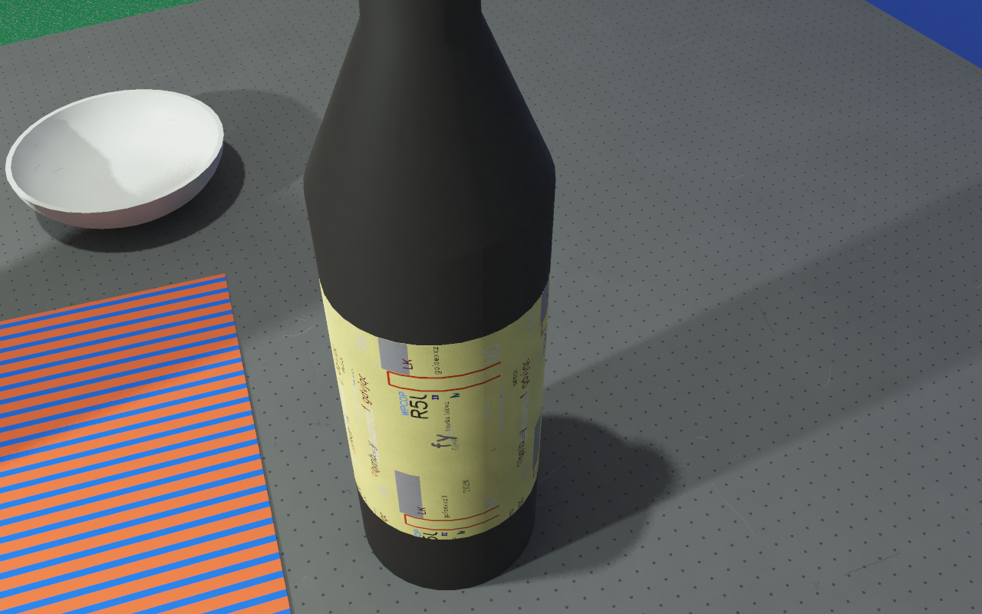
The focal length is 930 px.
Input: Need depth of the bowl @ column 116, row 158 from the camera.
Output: Estimated at 59.2 centimeters.
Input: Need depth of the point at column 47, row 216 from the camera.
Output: Estimated at 52.0 centimeters.
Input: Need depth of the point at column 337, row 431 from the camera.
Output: Estimated at 44.4 centimeters.
